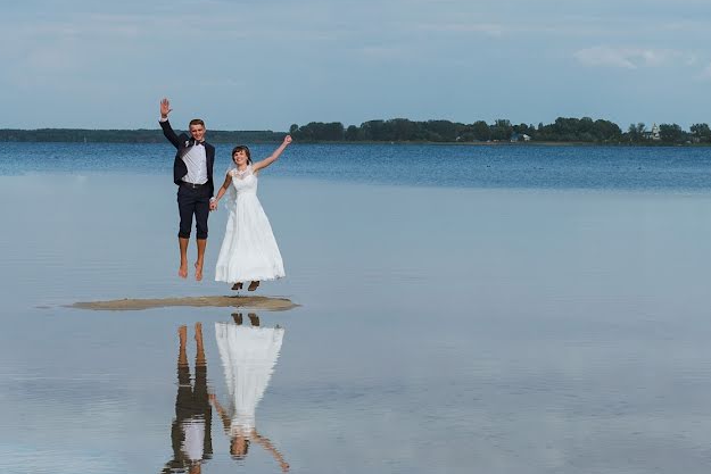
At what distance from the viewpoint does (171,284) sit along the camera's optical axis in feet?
67.2

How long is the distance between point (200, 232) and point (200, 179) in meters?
0.81

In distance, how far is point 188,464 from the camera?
905cm

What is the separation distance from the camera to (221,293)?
64.7 ft

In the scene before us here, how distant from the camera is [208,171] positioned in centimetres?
2032

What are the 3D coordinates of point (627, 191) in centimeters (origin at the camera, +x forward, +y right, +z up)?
(6763, 1180, 198)

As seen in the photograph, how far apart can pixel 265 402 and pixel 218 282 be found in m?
10.1

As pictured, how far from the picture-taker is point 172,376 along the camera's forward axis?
40.8 feet

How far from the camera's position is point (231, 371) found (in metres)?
12.8

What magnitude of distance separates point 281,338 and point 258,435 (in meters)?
5.02

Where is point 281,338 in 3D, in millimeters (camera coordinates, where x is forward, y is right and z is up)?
(14914, -703, -964)

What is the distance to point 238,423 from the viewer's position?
34.0 ft

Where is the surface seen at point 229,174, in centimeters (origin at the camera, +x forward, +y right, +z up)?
(1943, -156, 77)

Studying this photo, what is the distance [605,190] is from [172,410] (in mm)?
59778

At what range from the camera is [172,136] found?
818 inches

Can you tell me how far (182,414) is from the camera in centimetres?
1069

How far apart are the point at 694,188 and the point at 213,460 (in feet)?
224
